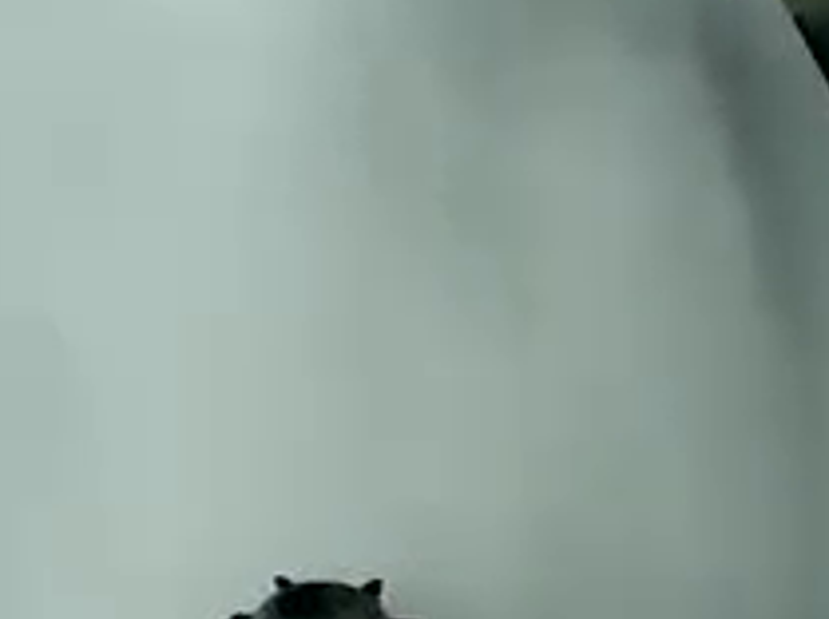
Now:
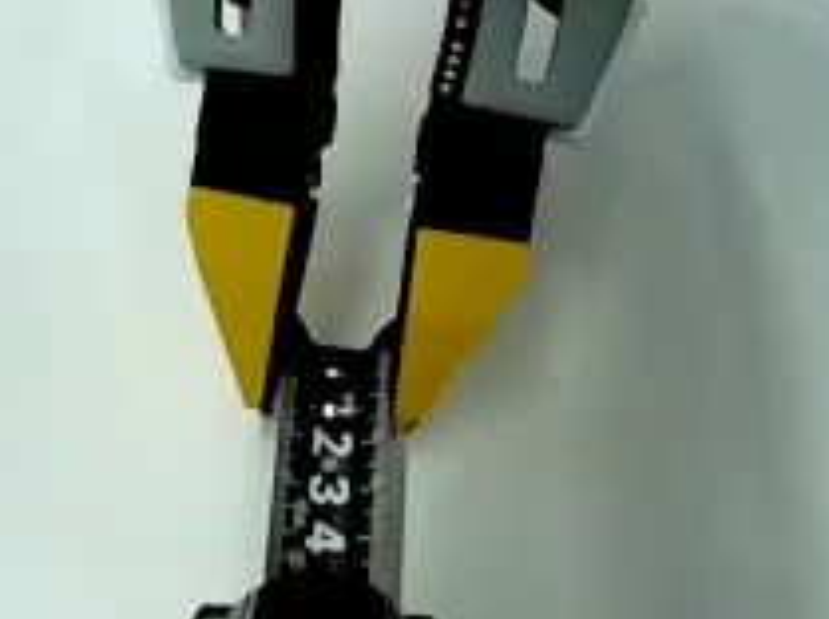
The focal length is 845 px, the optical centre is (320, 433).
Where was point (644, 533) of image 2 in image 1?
[610, 516]
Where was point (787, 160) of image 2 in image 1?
[747, 181]
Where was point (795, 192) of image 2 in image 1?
[754, 210]
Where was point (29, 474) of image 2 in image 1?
[87, 481]
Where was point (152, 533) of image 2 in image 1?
[192, 526]
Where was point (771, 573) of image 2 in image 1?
[726, 548]
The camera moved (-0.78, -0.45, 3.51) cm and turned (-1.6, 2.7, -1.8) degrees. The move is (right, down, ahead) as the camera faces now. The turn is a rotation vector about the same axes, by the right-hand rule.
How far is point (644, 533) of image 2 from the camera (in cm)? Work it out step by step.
Same point in image 1: (610, 516)
Lens distortion: too large to triangulate
Estimated depth ≈ 17.6 cm
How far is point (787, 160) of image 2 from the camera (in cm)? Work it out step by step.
Same point in image 1: (747, 181)
Lens distortion: too large to triangulate
Estimated depth ≈ 22.5 cm
